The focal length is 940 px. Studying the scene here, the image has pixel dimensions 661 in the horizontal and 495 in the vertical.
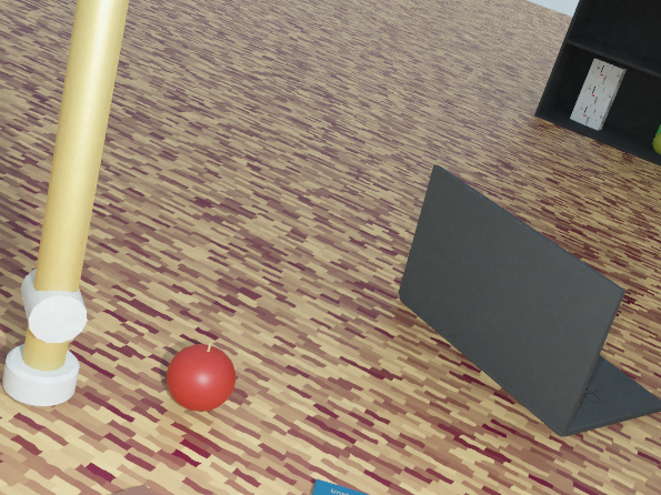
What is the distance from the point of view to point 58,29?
210.3 cm

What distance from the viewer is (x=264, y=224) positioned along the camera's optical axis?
1.462 meters

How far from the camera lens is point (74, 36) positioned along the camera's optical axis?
784 millimetres

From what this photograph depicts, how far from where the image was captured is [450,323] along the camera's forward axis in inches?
49.97

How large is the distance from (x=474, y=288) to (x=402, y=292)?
0.148 metres

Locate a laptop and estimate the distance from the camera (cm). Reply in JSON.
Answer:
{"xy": [519, 309], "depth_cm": 116.4}

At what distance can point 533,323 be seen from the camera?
3.764 feet

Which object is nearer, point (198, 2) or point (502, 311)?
point (502, 311)

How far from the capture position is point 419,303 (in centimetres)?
131.7

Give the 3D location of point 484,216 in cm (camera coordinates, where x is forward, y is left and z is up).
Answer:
(119.4, -19.7, 3.9)

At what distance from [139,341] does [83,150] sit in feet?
1.031

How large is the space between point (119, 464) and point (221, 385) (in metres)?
0.132

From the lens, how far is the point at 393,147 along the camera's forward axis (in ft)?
6.639

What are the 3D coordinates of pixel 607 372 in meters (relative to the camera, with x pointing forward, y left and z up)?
(1.305, -0.388, -0.175)

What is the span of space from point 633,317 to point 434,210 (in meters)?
0.483

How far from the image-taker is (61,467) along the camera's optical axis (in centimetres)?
84.8
